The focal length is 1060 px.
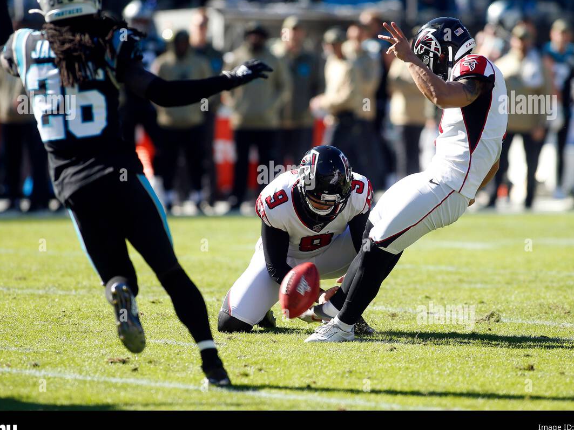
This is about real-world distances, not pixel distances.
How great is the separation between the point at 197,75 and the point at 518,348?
8.21 m

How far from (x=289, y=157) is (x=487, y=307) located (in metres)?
7.37

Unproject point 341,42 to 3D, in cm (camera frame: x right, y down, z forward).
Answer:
(71, -223, 1375)

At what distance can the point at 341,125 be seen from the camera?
1377 cm

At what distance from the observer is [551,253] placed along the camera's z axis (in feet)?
32.6

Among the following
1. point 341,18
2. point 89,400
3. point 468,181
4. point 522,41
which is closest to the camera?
point 89,400

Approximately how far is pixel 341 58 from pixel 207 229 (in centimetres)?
338

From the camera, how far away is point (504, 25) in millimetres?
15825

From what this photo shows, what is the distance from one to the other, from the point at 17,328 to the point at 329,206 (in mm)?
1916

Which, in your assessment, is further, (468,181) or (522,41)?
(522,41)

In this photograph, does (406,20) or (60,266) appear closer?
(60,266)

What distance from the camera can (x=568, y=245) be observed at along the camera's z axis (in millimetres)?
10570

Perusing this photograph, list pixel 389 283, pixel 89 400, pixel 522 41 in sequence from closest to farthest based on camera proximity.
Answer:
pixel 89 400 < pixel 389 283 < pixel 522 41

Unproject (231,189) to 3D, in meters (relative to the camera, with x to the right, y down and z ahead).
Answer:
(-0.74, -0.34, 14.19)

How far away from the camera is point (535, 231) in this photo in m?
11.8

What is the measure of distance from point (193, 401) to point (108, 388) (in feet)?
1.50

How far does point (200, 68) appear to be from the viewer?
1325 centimetres

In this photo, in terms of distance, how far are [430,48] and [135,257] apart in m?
4.68

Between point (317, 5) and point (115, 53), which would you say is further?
point (317, 5)

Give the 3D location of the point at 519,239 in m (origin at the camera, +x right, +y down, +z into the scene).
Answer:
(2.41, 0.25, 11.05)

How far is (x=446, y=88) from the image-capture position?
5403mm

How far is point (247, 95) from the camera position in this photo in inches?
535

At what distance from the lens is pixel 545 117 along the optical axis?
13.9 meters
